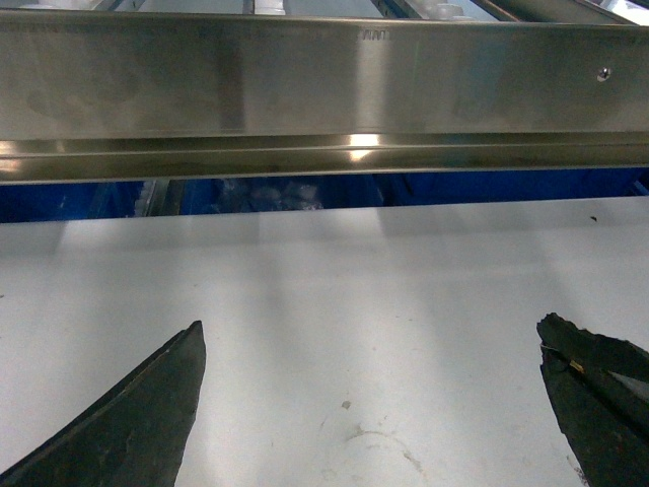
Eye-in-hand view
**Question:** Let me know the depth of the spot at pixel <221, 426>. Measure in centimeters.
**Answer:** It's 25.1 cm away.

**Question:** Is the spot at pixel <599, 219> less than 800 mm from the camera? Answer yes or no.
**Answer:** Yes.

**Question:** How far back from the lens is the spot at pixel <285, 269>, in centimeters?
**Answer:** That's 32.8 cm.

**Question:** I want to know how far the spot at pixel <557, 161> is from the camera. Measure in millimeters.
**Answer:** Estimated at 305 mm.

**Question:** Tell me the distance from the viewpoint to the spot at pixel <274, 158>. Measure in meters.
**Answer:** Looks like 0.269 m.

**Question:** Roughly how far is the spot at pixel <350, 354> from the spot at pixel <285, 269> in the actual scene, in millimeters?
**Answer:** Straight line: 87 mm.

